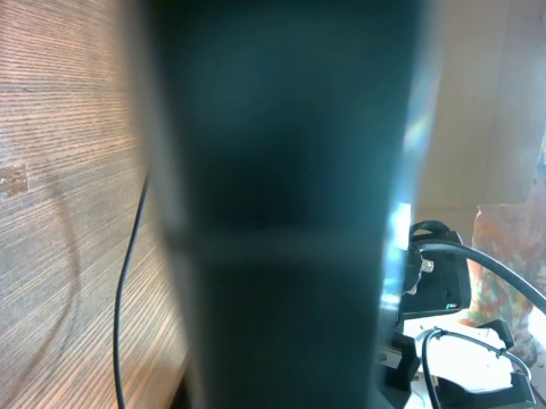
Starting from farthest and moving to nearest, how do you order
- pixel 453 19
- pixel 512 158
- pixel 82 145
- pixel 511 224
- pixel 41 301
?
pixel 511 224
pixel 512 158
pixel 453 19
pixel 82 145
pixel 41 301

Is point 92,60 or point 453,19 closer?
point 92,60

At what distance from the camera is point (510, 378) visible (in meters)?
0.366

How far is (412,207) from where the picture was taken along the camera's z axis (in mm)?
998

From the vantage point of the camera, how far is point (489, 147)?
0.919 meters

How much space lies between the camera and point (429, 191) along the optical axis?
38.48 inches

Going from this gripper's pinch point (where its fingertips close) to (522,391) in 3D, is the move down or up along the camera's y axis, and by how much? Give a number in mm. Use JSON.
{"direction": "down", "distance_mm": 163}

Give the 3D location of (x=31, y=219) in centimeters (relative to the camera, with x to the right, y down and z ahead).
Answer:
(-14.9, 0.9, 23.9)

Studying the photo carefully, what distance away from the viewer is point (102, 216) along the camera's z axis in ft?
1.041

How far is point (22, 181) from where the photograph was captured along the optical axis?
23.1cm

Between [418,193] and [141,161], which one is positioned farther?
[418,193]

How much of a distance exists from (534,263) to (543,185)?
18.88 inches

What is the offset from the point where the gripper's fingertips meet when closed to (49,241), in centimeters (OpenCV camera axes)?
(-15.4, -0.9, 16.0)

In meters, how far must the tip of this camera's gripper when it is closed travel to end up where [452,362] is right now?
0.333

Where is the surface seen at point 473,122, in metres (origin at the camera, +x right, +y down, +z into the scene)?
(0.516, -0.212, 0.907)

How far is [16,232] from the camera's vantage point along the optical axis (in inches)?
8.93

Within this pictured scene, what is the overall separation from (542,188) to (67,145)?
2532 millimetres

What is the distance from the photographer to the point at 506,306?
2.218 m

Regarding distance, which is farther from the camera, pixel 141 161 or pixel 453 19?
pixel 453 19

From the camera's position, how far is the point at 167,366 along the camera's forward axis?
0.477 metres

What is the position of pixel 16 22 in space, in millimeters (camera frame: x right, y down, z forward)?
(-147, -105, 223)

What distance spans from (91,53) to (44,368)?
0.229m

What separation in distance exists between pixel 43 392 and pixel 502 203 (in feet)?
3.457

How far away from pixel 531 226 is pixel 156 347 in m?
2.404

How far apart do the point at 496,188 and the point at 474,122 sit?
192mm

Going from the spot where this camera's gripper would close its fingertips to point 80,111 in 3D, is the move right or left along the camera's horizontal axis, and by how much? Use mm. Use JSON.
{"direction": "left", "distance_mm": 148}

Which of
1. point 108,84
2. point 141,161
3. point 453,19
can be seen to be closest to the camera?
point 108,84
